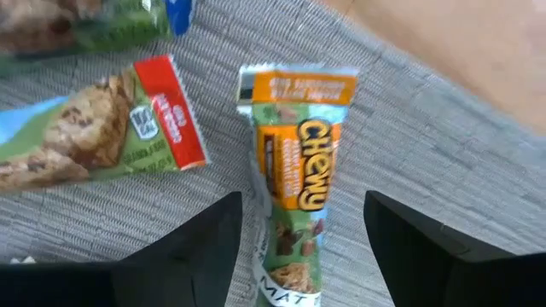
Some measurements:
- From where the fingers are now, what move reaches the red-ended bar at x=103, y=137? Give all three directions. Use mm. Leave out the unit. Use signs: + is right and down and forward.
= -68, -29, -8
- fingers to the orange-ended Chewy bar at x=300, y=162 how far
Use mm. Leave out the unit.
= 18
